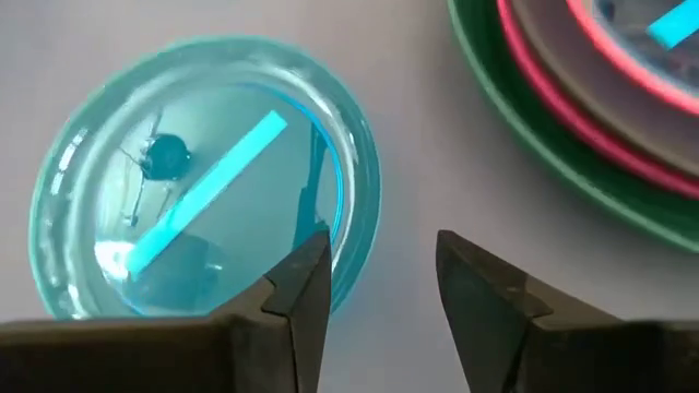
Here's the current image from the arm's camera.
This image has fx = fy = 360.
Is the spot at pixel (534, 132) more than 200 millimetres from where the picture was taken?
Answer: no
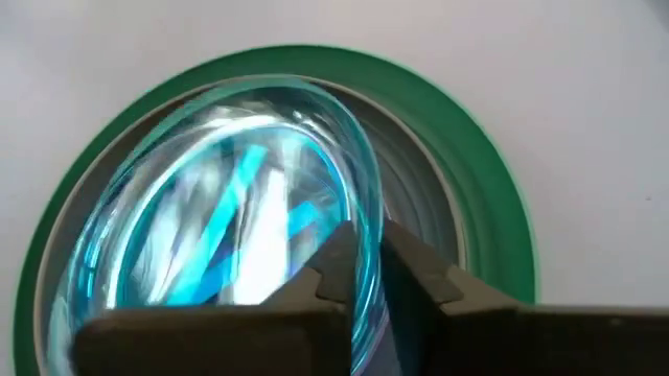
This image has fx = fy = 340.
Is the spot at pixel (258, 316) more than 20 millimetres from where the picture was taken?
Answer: yes
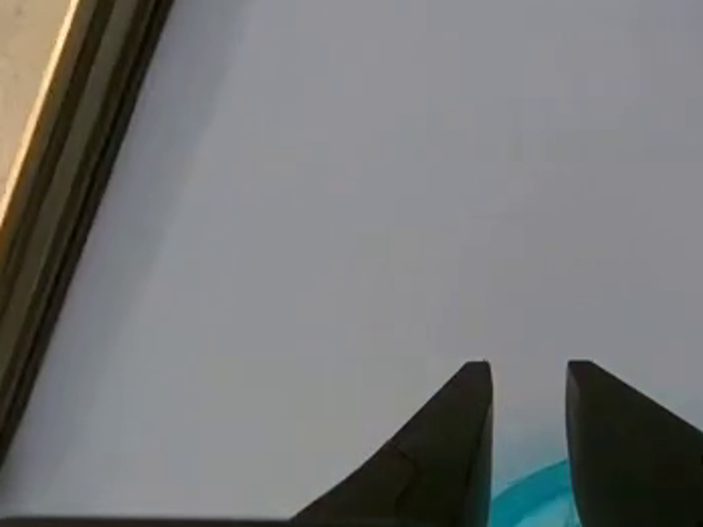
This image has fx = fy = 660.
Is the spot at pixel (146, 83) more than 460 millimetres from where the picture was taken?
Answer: no
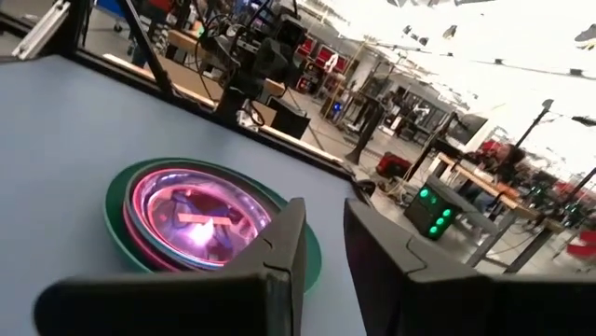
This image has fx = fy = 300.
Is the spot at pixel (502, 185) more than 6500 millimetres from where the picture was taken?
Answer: no
